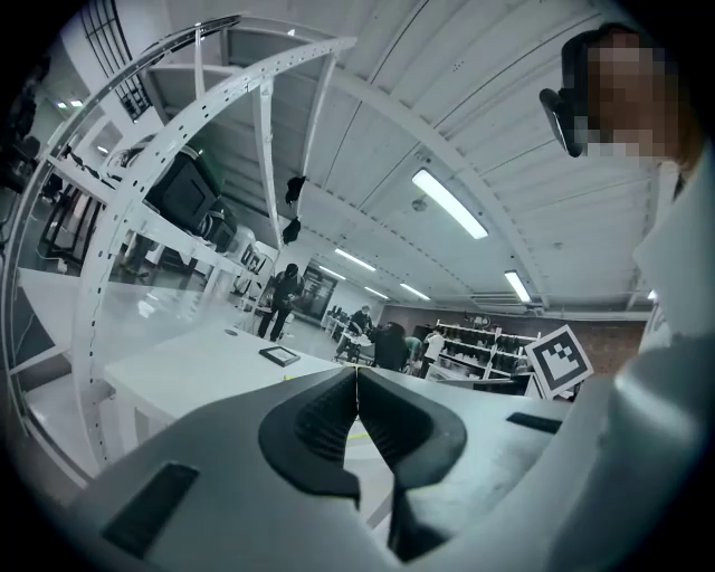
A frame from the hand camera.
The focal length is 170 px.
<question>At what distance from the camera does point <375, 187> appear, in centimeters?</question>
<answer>224.7</answer>
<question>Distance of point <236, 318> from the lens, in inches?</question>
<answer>48.6</answer>
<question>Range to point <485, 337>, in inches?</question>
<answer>132.0</answer>
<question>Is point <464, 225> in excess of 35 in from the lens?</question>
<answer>Yes</answer>
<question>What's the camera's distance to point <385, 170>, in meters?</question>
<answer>1.901</answer>
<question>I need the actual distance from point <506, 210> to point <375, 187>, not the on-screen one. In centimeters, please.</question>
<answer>177.6</answer>
